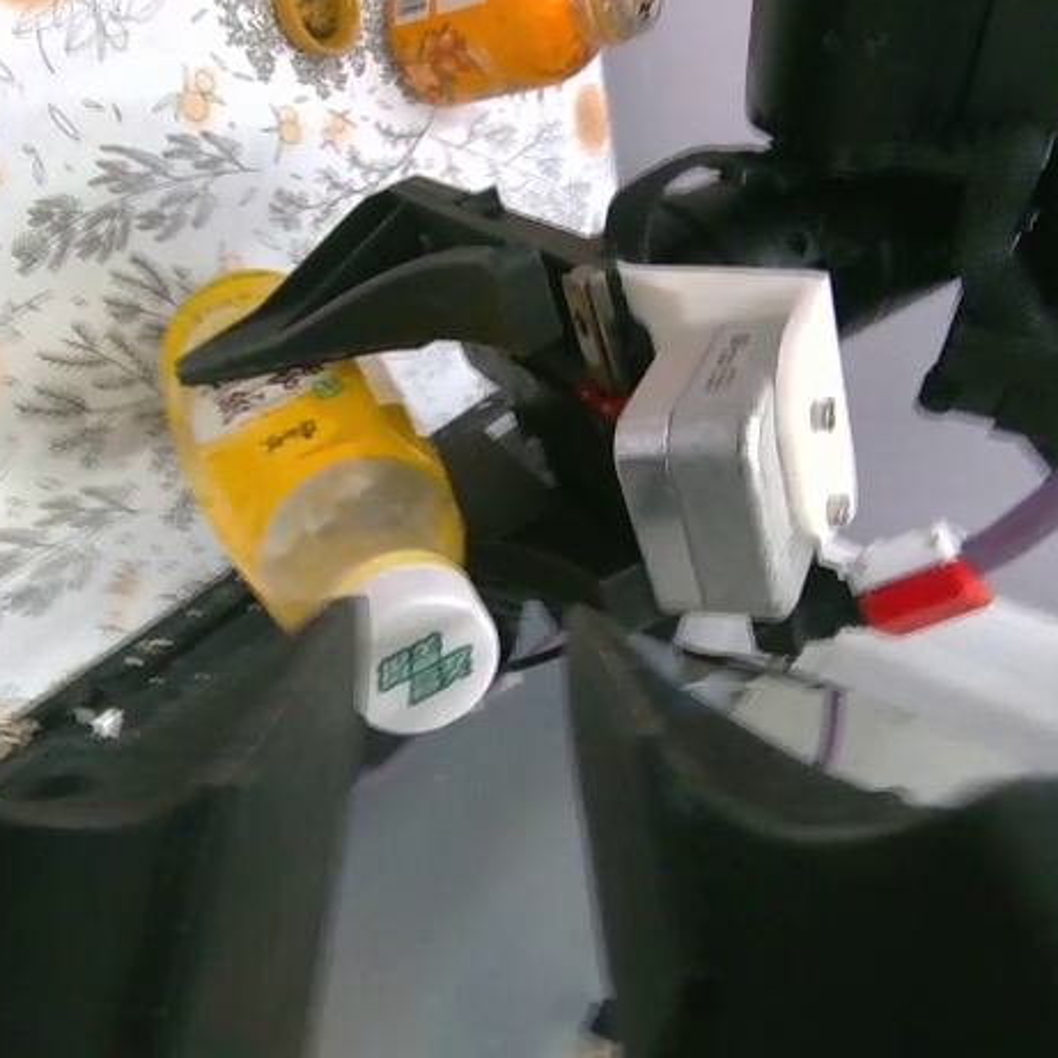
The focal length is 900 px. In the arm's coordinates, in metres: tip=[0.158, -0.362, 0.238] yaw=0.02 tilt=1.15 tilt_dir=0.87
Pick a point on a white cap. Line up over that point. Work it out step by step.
White cap: pixel (430, 668)
Going straight down, the gripper lands at: (413, 616)
Gap right in the picture ~ 0.005 m
Gap up in the picture ~ -0.011 m
Picture right, in the arm's axes = (cos(yaw), sin(yaw)) = (cos(0.02), sin(0.02)) = (1.000, 0.020)
Picture up, in the arm's axes = (-sin(yaw), cos(yaw)) = (-0.020, 1.000)
Move = gap right * picture right + gap up * picture up = 0.005 * (1.000, 0.020) + (-0.011) * (-0.020, 1.000) = (0.005, -0.011) m
New position = tip + move = (0.158, -0.362) + (0.005, -0.011) = (0.163, -0.373) m
Length of the move = sqrt(0.005**2 + (-0.011)**2) = 0.012 m
Lined up before moving (within 0.02 m)? 0.012 < 0.02, so yes
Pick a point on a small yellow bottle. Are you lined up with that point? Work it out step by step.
Small yellow bottle: pixel (317, 483)
Going straight down, the gripper lands at: (413, 616)
Gap right in the picture ~ 0.016 m, ignoring height (the point only appears left of the landing spot because of the viewpoint)
Gap up in the picture ~ 0.020 m
Picture right, in the arm's axes = (cos(yaw), sin(yaw)) = (cos(0.02), sin(0.02)) = (1.000, 0.020)
Picture up, in the arm's axes = (-sin(yaw), cos(yaw)) = (-0.020, 1.000)
Move = gap right * picture right + gap up * picture up = 0.016 * (1.000, 0.020) + 0.020 * (-0.020, 1.000) = (0.016, 0.020) m
New position = tip + move = (0.158, -0.362) + (0.016, 0.020) = (0.174, -0.342) m
Length of the move = sqrt(0.016**2 + 0.020**2) = 0.026 m
Lined up (within 0.02 m)? 0.026 >= 0.02, so no
